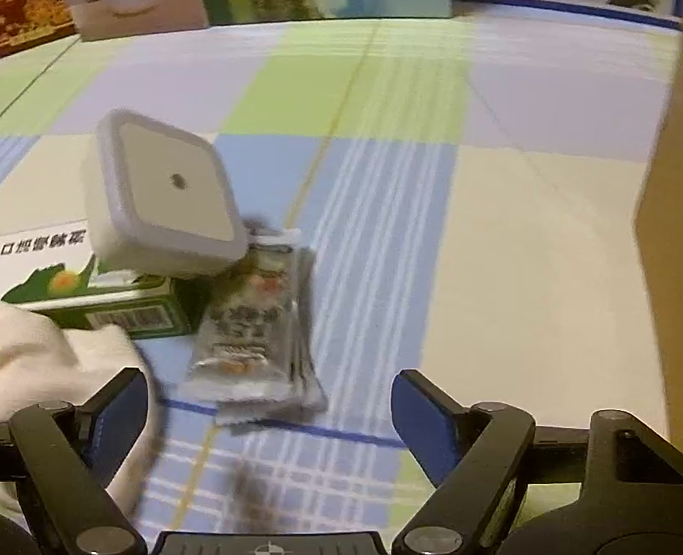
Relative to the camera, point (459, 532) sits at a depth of 6 cm.
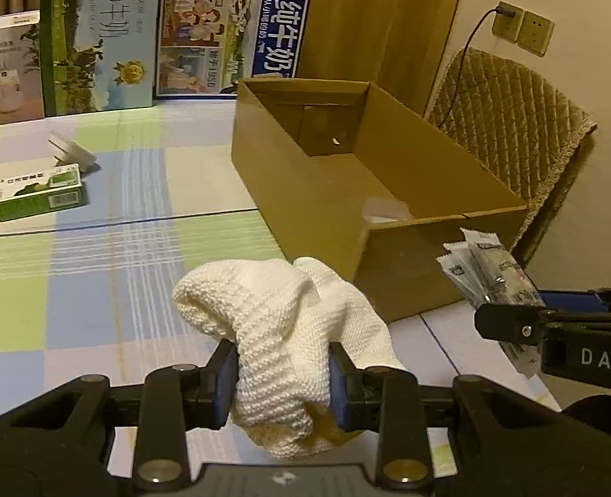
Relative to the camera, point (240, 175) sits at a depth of 57 cm.
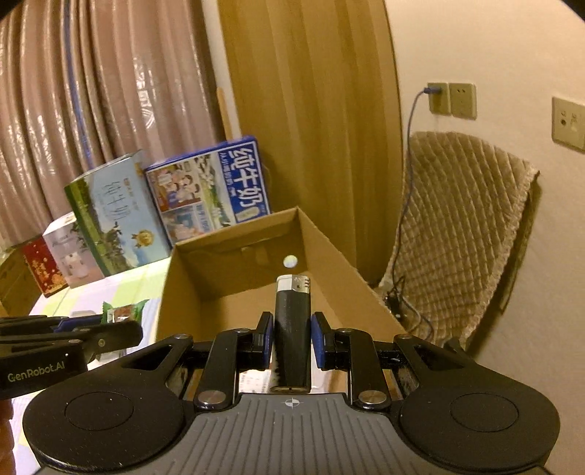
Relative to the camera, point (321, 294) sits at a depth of 44 cm.
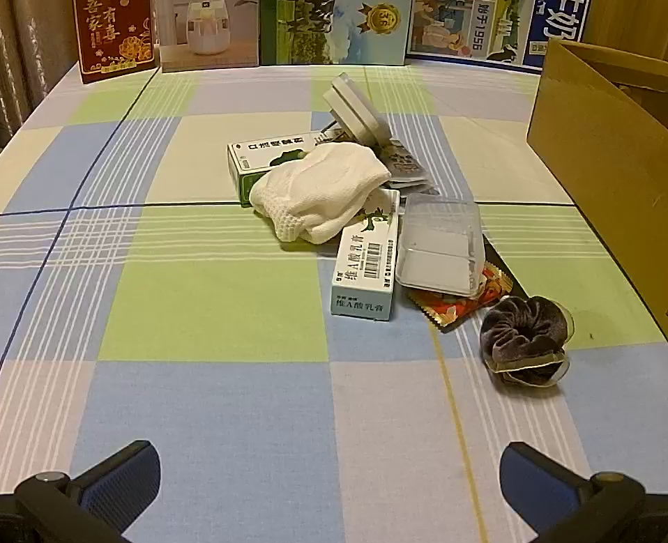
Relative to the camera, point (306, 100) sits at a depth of 59 cm.
